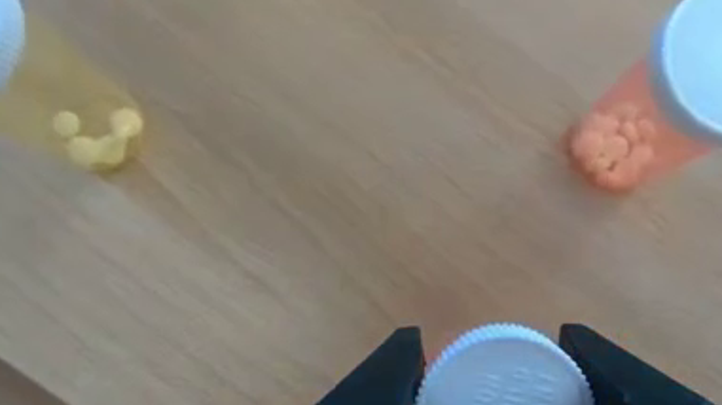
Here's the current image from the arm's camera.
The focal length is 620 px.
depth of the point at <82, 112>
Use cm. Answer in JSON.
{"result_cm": 14.9}
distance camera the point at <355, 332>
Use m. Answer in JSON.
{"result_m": 0.150}
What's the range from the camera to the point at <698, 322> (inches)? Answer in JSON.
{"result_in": 5.7}
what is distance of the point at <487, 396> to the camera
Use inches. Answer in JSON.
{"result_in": 3.2}
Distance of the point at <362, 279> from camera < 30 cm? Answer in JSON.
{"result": true}
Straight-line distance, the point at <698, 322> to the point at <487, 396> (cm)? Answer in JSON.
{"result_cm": 9.3}
